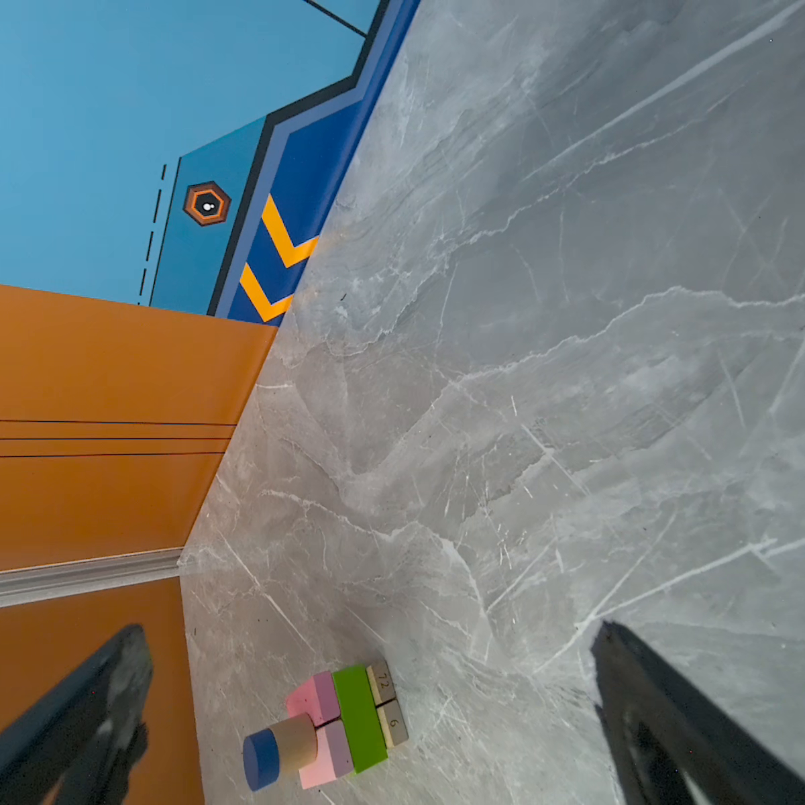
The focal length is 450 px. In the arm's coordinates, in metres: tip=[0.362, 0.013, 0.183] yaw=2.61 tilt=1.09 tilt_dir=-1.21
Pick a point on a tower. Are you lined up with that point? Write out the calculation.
Tower: pixel (335, 718)
Where the gripper would land if it went straight down: (702, 545)
Offset right in the image ≈ -0.223 m
Offset up in the image ≈ -0.143 m
Image right, in the arm's axes = (cos(yaw), sin(yaw)) = (cos(2.61), sin(2.61)) = (-0.862, 0.507)
Image up, in the arm's axes = (-sin(yaw), cos(yaw)) = (-0.507, -0.862)
Move = offset right * image right + offset up * image up = -0.223 * (-0.862, 0.507) + (-0.143) * (-0.507, -0.862) = (0.265, 0.010) m
New position = tip + move = (0.362, 0.013) + (0.265, 0.010) = (0.627, 0.023) m
Length of the move = sqrt(0.265^2 + 0.010^2) = 0.265 m
Lined up (within 0.02 m)? 0.265 >= 0.02, so no
